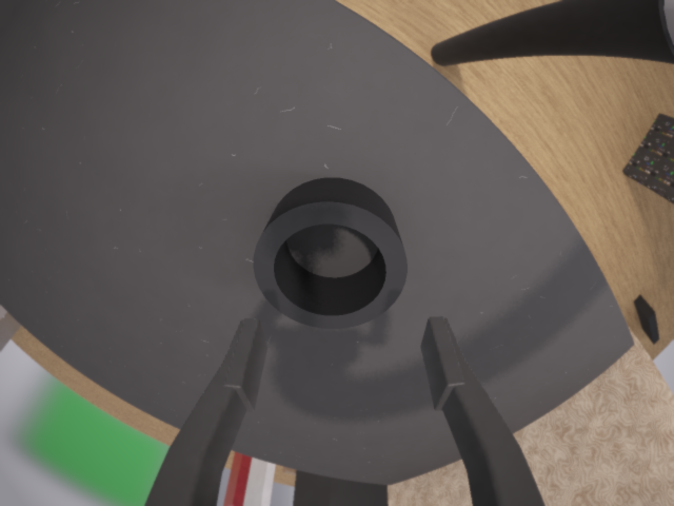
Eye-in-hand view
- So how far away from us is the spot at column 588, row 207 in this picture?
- 1064 millimetres
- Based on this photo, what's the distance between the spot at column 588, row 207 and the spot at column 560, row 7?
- 1275 millimetres
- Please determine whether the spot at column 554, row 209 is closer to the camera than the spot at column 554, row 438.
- Yes
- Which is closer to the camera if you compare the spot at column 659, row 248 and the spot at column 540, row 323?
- The spot at column 540, row 323
